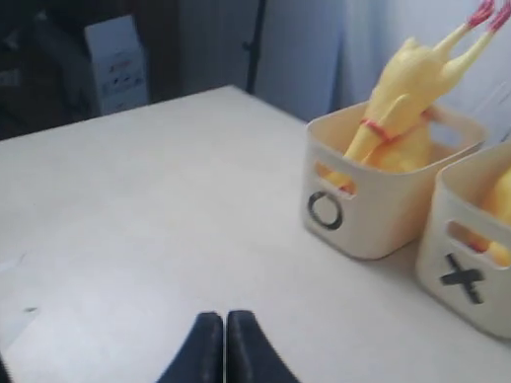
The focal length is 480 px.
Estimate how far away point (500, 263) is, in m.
0.55
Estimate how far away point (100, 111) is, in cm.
183.8
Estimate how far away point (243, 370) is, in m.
0.09
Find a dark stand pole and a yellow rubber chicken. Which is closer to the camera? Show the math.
Dark stand pole: at (253, 48), depth ≈ 128.8 cm
Yellow rubber chicken: at (391, 142), depth ≈ 69.6 cm
Depths: 69.6 < 128.8
Closer: yellow rubber chicken
